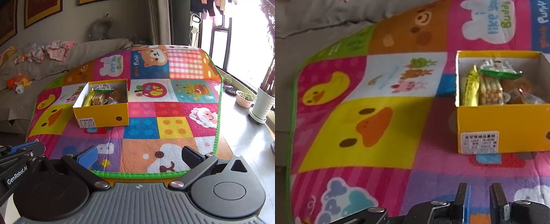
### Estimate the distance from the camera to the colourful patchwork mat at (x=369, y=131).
454 mm.

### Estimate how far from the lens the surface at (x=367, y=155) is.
402 mm.

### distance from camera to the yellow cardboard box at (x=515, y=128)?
348 mm.

